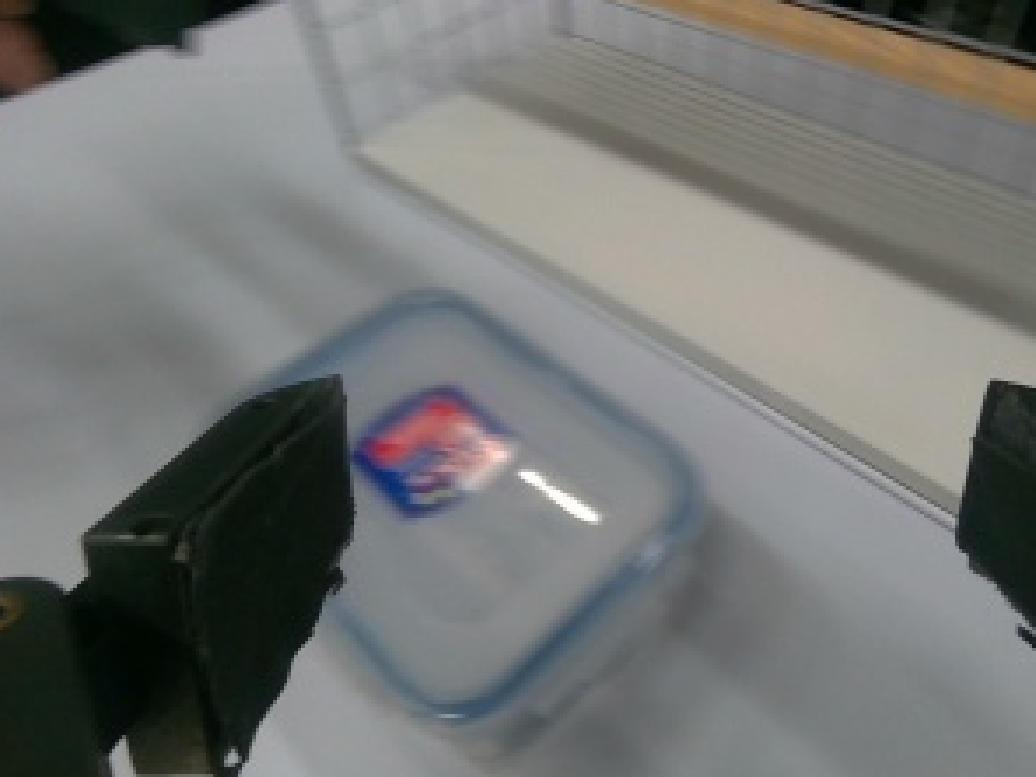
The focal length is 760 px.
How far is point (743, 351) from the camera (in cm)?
26.8
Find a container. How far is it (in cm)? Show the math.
Position in the image: (484, 530)
Edge pixels: (338, 618), (584, 384)
Span in the image = √((584 - 338)² + (618 - 384)²) = 340 px
Real span ≈ 8.6 cm
Depth = focal length × real span / span in the image = 760 × 8.6 / 340 = 19.2 cm
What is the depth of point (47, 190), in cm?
39.6
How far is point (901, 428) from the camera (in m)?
0.24
